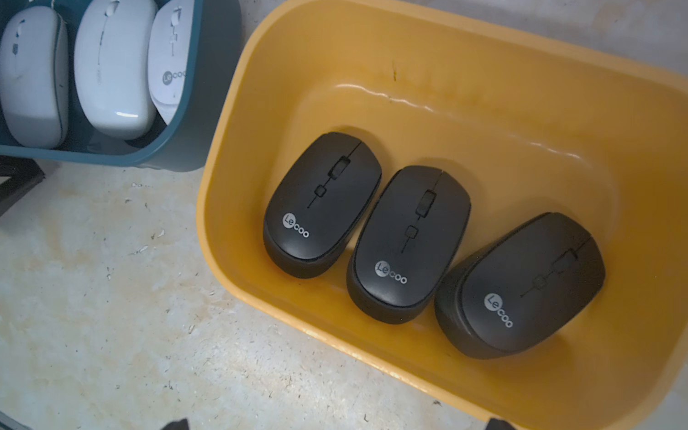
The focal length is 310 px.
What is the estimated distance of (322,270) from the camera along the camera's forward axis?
0.676 ft

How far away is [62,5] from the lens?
278 millimetres

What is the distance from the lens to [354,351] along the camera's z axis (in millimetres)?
152

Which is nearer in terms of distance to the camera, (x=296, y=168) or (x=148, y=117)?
(x=296, y=168)

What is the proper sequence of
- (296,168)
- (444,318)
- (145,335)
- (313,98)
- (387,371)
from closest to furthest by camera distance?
(387,371)
(444,318)
(296,168)
(313,98)
(145,335)

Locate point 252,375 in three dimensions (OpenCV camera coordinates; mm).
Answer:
(-71, 117, 227)

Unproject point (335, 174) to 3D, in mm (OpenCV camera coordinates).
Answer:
(-6, -23, 199)

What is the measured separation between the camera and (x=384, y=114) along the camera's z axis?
220 mm

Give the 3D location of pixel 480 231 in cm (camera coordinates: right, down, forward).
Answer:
(8.9, 1.1, 20.3)

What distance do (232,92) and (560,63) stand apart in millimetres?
162

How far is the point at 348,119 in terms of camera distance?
22.4 cm

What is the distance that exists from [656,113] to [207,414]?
1.079 feet

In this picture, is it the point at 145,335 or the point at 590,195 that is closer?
the point at 590,195

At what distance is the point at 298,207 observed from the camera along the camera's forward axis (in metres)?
0.20

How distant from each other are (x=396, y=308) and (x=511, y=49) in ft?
0.45

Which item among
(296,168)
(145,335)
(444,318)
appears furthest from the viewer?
(145,335)

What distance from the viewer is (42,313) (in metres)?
0.27

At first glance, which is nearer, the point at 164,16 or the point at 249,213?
the point at 249,213

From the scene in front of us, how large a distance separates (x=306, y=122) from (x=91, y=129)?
195 mm

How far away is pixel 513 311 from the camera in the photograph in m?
0.17

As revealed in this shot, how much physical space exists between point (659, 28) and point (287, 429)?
34.3cm

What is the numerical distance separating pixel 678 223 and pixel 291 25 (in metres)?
0.21

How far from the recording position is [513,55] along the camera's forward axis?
0.15 metres
